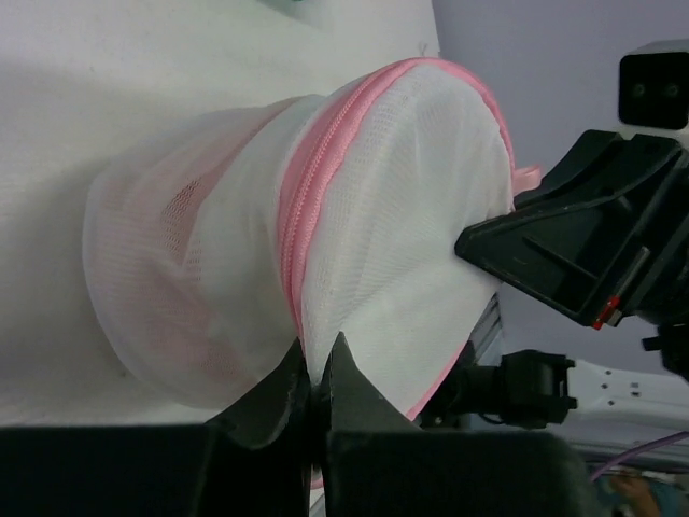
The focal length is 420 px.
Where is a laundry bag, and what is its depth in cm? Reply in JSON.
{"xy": [254, 228], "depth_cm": 12.0}
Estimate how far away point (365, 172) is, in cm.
12.0
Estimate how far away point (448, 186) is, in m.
0.180
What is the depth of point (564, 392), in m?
0.475
